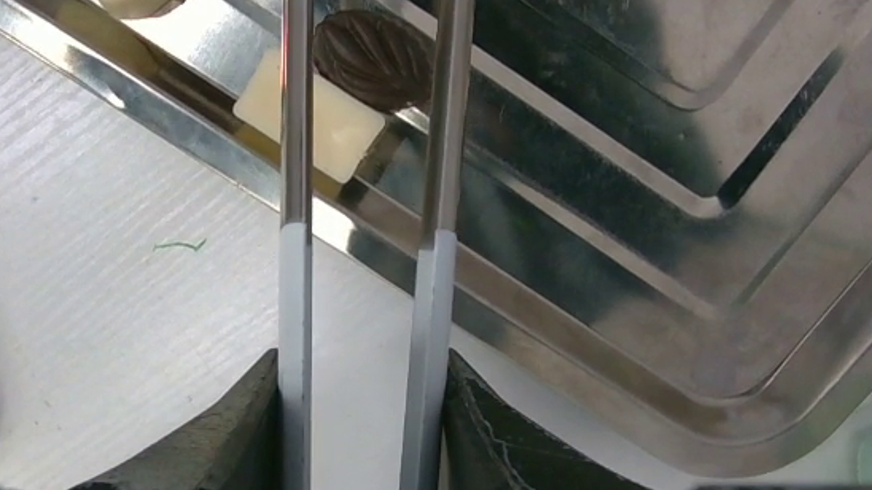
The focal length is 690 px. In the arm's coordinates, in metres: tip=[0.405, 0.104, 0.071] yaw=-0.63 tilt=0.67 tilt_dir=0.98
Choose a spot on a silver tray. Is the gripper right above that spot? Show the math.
Silver tray: pixel (753, 178)
Spot straight below the gripper: (370, 295)
Gap right in the picture ≈ 0.109 m
Gap up in the picture ≈ 0.036 m
Picture right, in the arm's axes = (cos(yaw), sin(yaw)) = (cos(-0.63), sin(-0.63)) = (0.808, -0.589)
Picture up, in the arm's axes = (-sin(yaw), cos(yaw)) = (0.589, 0.808)
Move = gap right × picture right + gap up × picture up = 0.109 × (0.808, -0.589) + 0.036 × (0.589, 0.808) = (0.109, -0.035) m
Goal = tip + move = (0.405, 0.104) + (0.109, -0.035) = (0.514, 0.069) m
Distance to move = √(0.109² + (-0.035)²) = 0.114 m
Lined up (within 0.02 m)? 0.114 ≥ 0.02, so no
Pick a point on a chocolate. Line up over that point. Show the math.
Chocolate: pixel (369, 51)
Spot straight below the gripper: (370, 295)
Gap right in the picture ≈ 0.000 m
Gap up in the picture ≈ 0.069 m
Picture right, in the arm's axes = (cos(yaw), sin(yaw)) = (cos(-0.63), sin(-0.63)) = (0.808, -0.589)
Picture up, in the arm's axes = (-sin(yaw), cos(yaw)) = (0.589, 0.808)
Move = gap right × picture right + gap up × picture up = 0.000 × (0.808, -0.589) + 0.069 × (0.589, 0.808) = (0.041, 0.056) m
Goal = tip + move = (0.405, 0.104) + (0.041, 0.056) = (0.446, 0.160) m
Distance to move = √(0.041² + 0.056²) = 0.069 m
Lined up before moving (within 0.02 m)? 0.069 ≥ 0.02, so no
